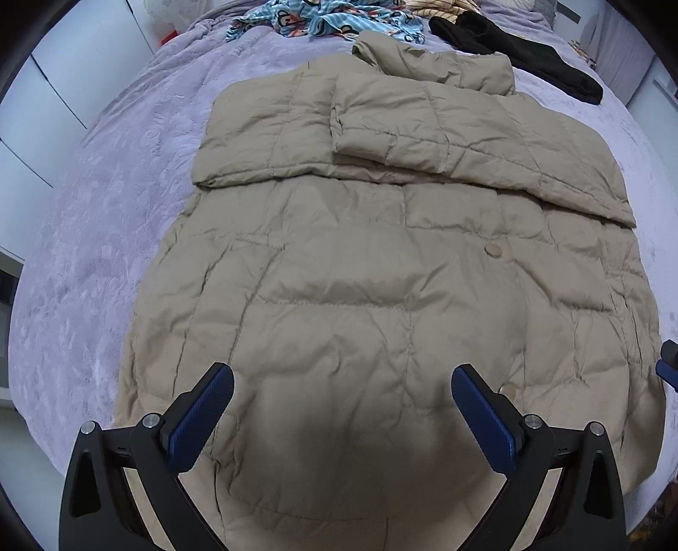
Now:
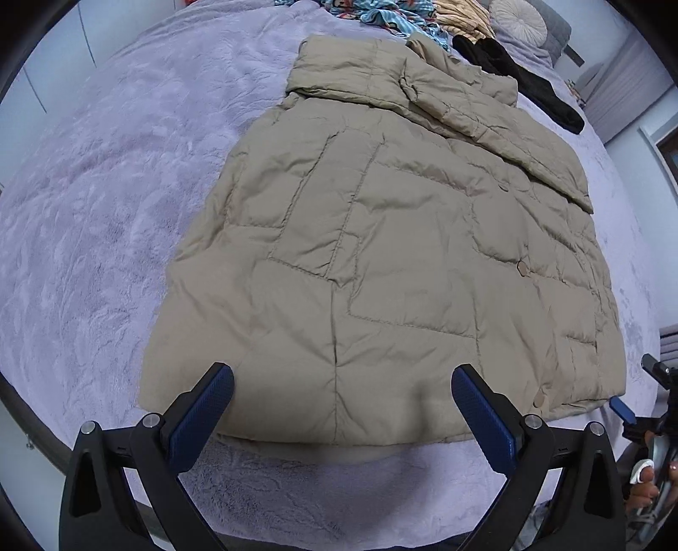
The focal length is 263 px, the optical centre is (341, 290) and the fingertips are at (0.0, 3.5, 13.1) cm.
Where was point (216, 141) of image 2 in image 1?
[140, 269]
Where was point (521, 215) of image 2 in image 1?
[518, 299]
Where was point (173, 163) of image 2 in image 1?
[114, 299]
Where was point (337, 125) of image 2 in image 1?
[226, 237]
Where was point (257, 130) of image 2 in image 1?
[151, 270]
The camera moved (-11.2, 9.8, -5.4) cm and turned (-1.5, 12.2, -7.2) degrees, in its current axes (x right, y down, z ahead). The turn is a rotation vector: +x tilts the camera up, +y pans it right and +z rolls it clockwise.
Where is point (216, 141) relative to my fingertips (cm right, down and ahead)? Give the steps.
In image 1: (140, 269)
Lens distortion: too large to triangulate
Depth ≈ 21.8 cm
Right of the camera ≈ -13.0 cm
Down from the camera ≈ -15.4 cm
Offset = (right, down, depth) - fingertips = (-13.0, -15.4, 21.8) - (0.0, 3.5, 13.1) = (-13.0, -18.9, 8.7) cm
Between the fingers? no
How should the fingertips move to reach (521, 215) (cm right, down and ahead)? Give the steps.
In image 1: (518, 299)
Lens distortion: too large to triangulate
Depth ≈ 23.3 cm
Right of the camera ≈ 20.1 cm
Down from the camera ≈ -8.4 cm
Offset = (right, down, depth) - fingertips = (20.1, -8.4, 23.3) - (0.0, 3.5, 13.1) = (20.1, -11.9, 10.2) cm
Between the fingers? no
